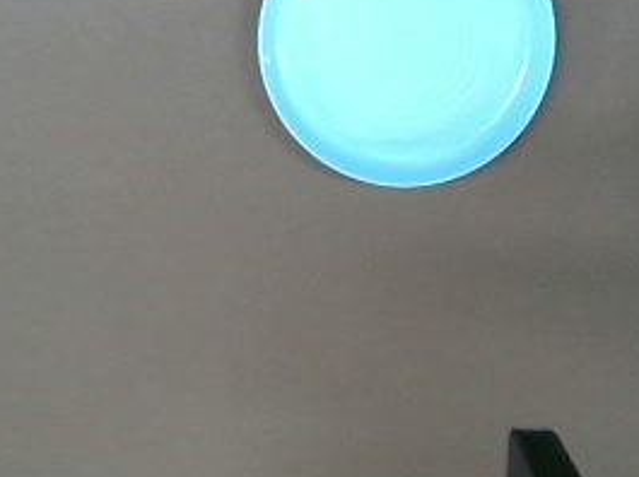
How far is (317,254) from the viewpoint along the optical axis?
0.635 meters

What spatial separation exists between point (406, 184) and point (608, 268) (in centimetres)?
14.9

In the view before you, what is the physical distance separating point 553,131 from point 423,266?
0.124m

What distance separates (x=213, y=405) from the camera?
66.3cm

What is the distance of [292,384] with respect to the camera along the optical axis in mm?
658

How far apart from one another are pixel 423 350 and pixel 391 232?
0.085 metres

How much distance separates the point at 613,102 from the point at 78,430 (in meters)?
0.428

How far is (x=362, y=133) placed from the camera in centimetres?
60.7

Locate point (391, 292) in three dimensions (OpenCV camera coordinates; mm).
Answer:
(48, 35, 640)

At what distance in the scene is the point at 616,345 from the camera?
64.6cm

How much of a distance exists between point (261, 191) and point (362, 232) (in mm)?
73

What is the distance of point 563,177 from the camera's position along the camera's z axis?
61.9 cm

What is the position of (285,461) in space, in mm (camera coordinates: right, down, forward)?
(-24, 153, 671)

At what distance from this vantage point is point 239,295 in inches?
25.33

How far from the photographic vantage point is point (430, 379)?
654 millimetres

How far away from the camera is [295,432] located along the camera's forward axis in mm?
666

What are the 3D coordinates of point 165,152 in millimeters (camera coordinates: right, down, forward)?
(-103, -58, 621)
